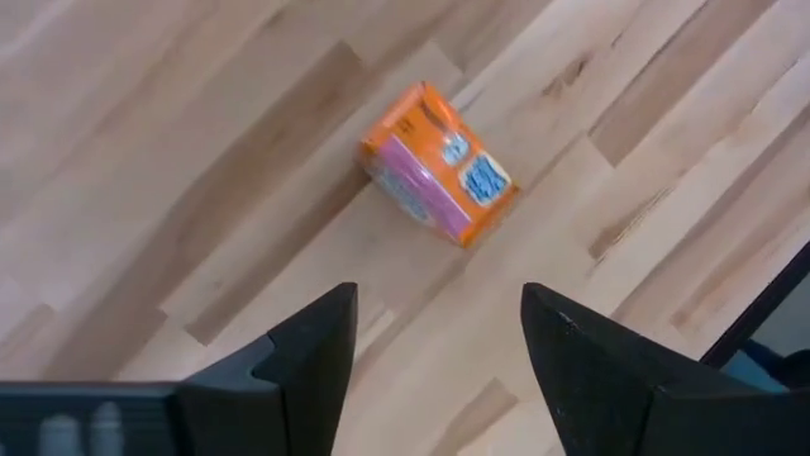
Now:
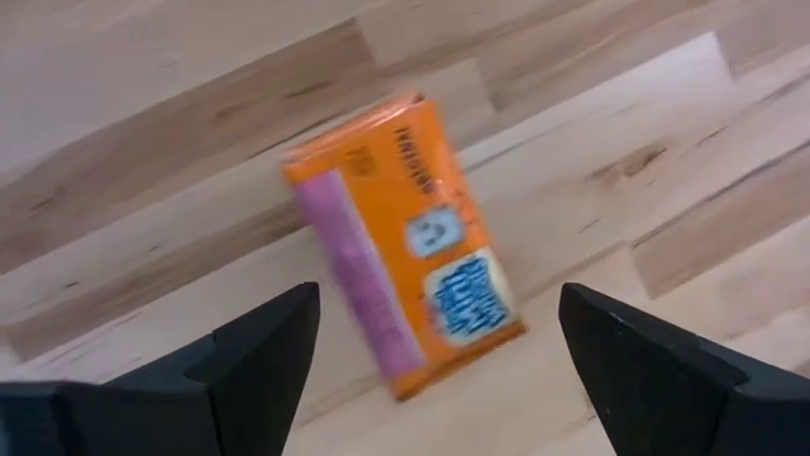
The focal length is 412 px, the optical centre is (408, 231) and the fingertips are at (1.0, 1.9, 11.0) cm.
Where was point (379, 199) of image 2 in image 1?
[420, 143]
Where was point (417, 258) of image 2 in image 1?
[450, 167]
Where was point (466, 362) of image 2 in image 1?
[494, 213]
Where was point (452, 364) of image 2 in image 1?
[487, 216]
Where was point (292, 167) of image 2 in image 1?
[370, 143]
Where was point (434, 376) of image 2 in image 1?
[479, 227]
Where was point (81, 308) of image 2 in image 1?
[228, 299]
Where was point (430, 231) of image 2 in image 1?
[452, 150]
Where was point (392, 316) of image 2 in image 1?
[447, 201]
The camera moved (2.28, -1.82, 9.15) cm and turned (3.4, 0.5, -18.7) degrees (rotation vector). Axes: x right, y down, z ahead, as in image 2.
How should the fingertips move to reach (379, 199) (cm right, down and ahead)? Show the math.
Same point in image 1: (420, 143)
Lens distortion: small
Corrected for the turn = (420, 143) rotated by (-3.4, -0.5, 18.7) degrees = (440, 176)
Parallax in x = 440 - 379 = 61 px
Pixels from centre = 440 - 408 = 32 px
Depth = (focal length × move right - pixels from centre × move ahead) / parallax = (412 × 2.28 - 32 × 9.15) / 61 = (939.36 - 292.8) / 61 = 646.56 / 61 = 10.6 cm
Right of the camera = (x - centre x) × depth / focal length = (379 - 408) × 10.6 / 412 = -0.7 cm
Down from the camera = (y - centre y) × depth / focal length = (199 - 231) × 10.6 / 412 = -0.8 cm
From the fingertips = (right, down, depth) - fingertips = (-0.7, -0.8, 10.6) - (1.0, 1.9, 11.0) = (-1.7, -2.7, -0.4) cm
Would closing now pinch that exact spot? no
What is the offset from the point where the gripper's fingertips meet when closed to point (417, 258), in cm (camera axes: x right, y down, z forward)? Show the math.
Same point in image 1: (450, 167)
Lens distortion: small
Corrected for the turn = (450, 167) rotated by (-3.4, -0.5, 18.7) degrees = (460, 208)
Parallax in y = 208 - 258 = -50 px
Pixels from centre = 208 - 231 = -23 px
Depth = (focal length × move down - pixels from centre × move ahead) / parallax = (412 × (-1.82) - (-23) × 9.15) / (-50) = (-749.84 - (-210.45)) / (-50) = -539.39 / (-50) = 10.8 cm
Right of the camera = (x - centre x) × depth / focal length = (417 - 408) × 10.8 / 412 = 0.2 cm
Down from the camera = (y - centre y) × depth / focal length = (258 - 231) × 10.8 / 412 = 0.7 cm
From the fingertips = (right, down, depth) - fingertips = (0.2, 0.7, 10.8) - (1.0, 1.9, 11.0) = (-0.8, -1.2, -0.2) cm
Would closing now pinch that exact spot? maybe
